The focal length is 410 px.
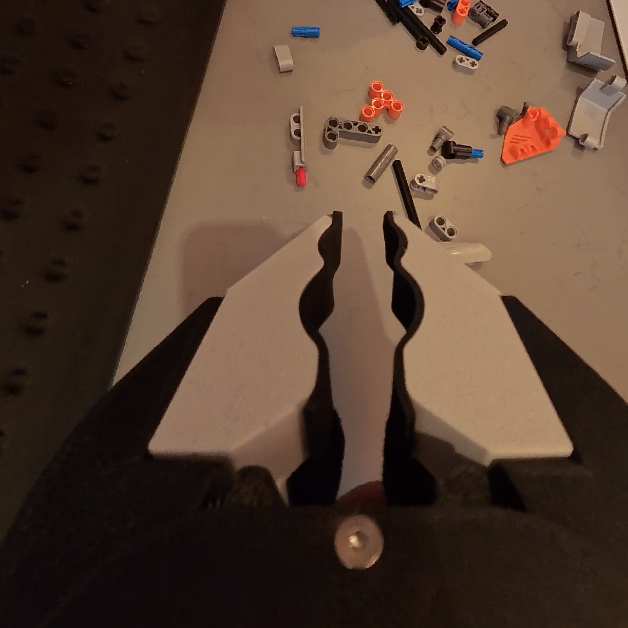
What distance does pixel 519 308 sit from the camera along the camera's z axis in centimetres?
8.8

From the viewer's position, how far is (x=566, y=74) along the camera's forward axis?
0.774ft

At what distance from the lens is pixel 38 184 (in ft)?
0.60

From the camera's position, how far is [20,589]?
2.29 inches

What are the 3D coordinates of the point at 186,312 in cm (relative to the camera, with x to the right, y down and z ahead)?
(-5.7, -0.4, 20.2)

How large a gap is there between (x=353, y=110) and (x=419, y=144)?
0.04m

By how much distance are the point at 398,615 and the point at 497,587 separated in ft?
0.04

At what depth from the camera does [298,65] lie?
22.1cm

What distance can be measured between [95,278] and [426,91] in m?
0.20

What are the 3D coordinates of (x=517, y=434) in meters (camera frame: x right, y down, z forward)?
(0.033, 0.018, 0.066)

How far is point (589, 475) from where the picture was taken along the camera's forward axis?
6.0cm

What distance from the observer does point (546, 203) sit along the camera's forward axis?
0.22m

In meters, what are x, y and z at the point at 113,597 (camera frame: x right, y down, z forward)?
(-0.021, 0.030, 0.053)

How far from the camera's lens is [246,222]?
0.686ft

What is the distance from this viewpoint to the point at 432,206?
0.22 metres
